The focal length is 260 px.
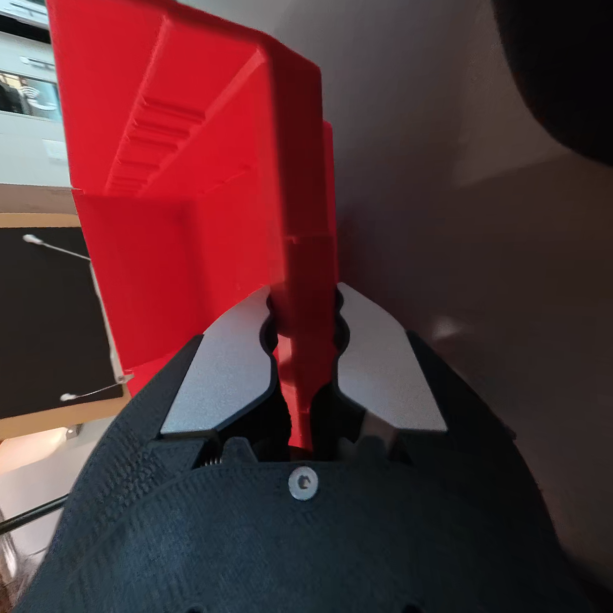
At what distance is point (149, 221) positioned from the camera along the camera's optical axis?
0.951ft

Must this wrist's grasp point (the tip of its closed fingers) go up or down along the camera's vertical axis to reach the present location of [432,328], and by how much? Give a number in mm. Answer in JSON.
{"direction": "down", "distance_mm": 20}

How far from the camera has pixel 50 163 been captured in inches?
130.98

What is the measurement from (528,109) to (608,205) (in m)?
0.037

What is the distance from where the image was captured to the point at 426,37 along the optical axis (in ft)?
0.327

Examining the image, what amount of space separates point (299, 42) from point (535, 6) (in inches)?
5.95

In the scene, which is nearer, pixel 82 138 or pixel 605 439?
pixel 605 439

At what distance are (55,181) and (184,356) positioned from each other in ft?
16.163

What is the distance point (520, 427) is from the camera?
0.306 feet

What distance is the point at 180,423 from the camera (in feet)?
0.210

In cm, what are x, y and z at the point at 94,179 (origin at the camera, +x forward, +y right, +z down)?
(21.8, -18.0, -10.8)

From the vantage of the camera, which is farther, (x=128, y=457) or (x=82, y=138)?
(x=82, y=138)

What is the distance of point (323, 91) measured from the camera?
15.1cm

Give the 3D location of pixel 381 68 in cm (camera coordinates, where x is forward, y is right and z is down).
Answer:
(11.8, 3.4, -10.9)

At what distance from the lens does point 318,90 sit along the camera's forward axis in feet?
0.322

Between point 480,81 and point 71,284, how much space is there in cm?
51.9

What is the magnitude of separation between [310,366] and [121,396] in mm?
483

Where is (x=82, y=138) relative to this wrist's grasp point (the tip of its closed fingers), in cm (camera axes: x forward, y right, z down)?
(0.6, -12.9, -8.8)

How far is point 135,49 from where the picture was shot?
84 millimetres

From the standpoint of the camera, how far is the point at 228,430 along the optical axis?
63 mm

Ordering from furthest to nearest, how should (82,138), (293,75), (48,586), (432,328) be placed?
(82,138)
(432,328)
(293,75)
(48,586)

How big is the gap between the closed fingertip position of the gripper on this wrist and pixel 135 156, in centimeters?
14.9

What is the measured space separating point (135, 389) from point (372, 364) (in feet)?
0.967

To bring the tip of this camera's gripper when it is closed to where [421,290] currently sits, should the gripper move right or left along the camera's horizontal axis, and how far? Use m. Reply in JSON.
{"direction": "right", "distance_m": 0.053}

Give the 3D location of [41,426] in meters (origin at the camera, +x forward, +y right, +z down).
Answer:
(0.421, -0.434, 0.196)

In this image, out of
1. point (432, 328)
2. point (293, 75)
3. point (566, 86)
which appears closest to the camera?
point (566, 86)
